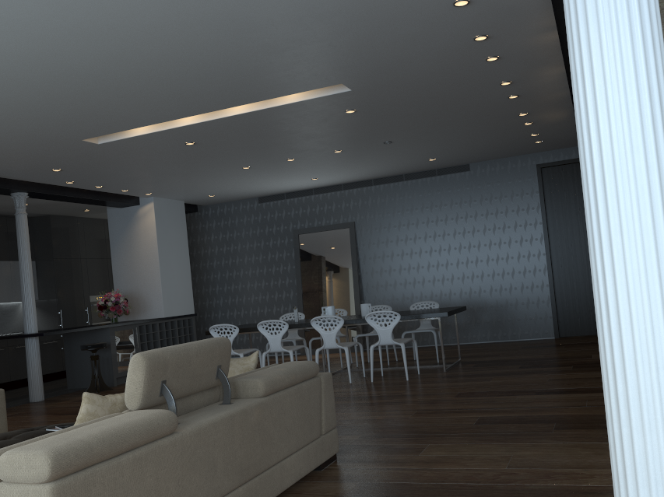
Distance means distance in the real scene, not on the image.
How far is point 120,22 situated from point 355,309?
820 cm

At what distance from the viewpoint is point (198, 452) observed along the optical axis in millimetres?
3076

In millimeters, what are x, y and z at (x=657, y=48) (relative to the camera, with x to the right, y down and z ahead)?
(592, -364, 1272)

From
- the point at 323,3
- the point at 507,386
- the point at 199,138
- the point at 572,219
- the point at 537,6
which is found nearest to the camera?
the point at 323,3

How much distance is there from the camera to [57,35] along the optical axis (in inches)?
181

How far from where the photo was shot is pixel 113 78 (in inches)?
219

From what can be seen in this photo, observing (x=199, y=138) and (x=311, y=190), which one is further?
(x=311, y=190)

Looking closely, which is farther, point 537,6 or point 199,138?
point 199,138

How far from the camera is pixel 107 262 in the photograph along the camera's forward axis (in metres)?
13.8

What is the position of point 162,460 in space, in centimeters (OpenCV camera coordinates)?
(-70, 88, 283)

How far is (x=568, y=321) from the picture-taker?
11.0 m

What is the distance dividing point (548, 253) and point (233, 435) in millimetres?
8704

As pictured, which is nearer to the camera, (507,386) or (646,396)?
(646,396)

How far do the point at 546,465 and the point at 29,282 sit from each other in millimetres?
7771

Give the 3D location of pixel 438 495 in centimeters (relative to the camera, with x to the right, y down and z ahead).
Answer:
(57, 131, 363)

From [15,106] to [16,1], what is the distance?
7.09ft

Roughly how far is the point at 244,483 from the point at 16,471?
135 cm

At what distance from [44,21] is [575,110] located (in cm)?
395

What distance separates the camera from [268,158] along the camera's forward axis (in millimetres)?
9429

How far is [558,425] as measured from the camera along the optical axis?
496cm

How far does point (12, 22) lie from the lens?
14.2ft

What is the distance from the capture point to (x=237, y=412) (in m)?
3.44

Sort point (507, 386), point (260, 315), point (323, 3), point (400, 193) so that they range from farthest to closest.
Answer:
point (260, 315) > point (400, 193) > point (507, 386) > point (323, 3)
